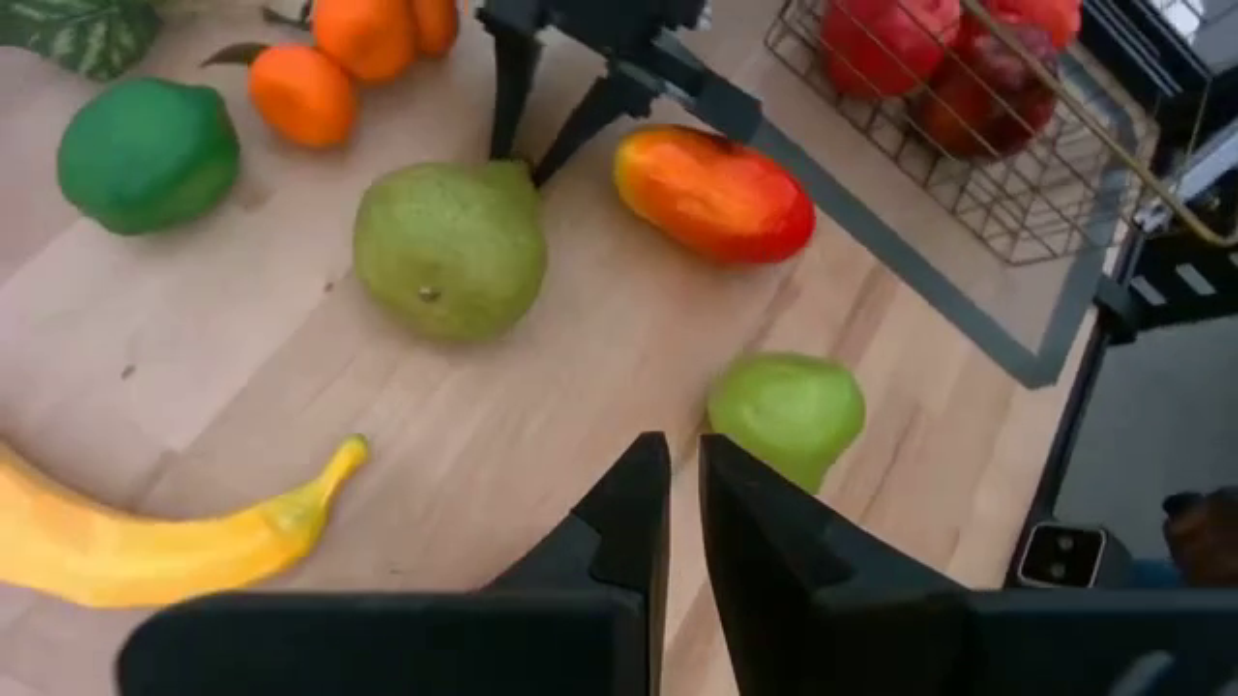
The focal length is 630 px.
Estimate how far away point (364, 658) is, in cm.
3.6
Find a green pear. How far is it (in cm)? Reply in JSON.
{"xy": [784, 406], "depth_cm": 28.7}
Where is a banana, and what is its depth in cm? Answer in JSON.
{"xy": [109, 559], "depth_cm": 21.6}
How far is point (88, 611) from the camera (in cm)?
23.7
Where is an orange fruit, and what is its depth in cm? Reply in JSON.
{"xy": [383, 39], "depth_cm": 27.5}
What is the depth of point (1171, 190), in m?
0.50
